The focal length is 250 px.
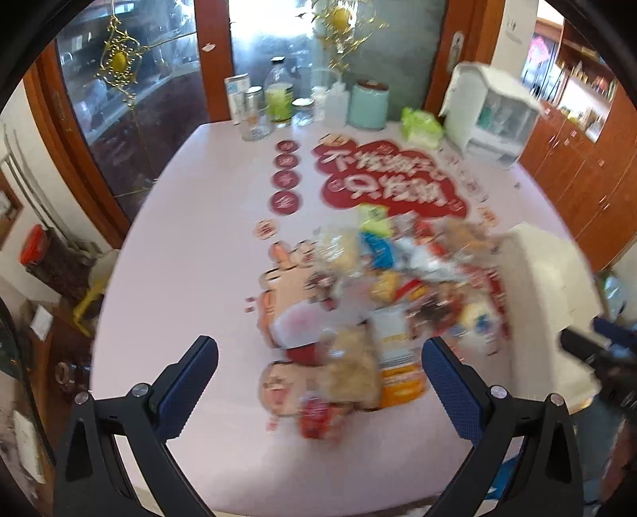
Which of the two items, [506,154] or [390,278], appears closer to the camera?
[390,278]

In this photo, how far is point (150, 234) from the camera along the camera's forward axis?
1.197ft

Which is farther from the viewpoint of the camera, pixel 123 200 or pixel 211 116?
pixel 123 200

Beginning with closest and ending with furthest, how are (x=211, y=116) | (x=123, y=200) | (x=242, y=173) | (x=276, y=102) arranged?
(x=242, y=173)
(x=276, y=102)
(x=211, y=116)
(x=123, y=200)

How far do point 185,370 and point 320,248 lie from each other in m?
0.246

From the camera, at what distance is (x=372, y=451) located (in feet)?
0.712

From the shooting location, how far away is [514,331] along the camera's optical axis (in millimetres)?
280

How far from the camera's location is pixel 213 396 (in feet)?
0.797

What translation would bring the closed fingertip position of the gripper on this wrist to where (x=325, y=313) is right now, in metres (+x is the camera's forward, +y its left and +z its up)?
(0.176, -0.011, -0.021)

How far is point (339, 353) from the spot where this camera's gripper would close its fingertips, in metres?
0.135

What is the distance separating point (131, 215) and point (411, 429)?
1321 millimetres

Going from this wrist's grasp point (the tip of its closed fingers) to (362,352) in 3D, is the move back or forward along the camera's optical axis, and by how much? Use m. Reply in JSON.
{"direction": "forward", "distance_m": 0.125}

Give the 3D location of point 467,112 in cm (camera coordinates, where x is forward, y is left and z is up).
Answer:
(46.8, -40.9, 42.6)

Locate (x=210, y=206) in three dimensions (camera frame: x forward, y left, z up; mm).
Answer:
(402, 191, 114)

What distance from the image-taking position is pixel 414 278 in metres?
0.323

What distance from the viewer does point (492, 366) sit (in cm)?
26.7

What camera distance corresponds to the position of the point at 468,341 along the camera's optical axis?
0.840 feet

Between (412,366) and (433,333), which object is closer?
(412,366)

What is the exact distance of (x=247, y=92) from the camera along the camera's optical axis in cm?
49.5

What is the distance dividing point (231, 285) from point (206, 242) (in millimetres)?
93

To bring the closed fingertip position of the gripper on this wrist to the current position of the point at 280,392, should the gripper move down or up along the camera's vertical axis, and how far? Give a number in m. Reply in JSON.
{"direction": "down", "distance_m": 0.105}

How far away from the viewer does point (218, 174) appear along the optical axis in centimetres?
45.3

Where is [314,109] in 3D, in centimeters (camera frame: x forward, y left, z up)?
(56.4, 0.6, 43.6)

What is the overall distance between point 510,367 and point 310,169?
1.678 feet

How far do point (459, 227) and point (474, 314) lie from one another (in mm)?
151

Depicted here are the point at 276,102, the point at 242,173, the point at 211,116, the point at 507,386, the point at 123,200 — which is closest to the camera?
the point at 507,386

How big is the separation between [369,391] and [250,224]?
299mm
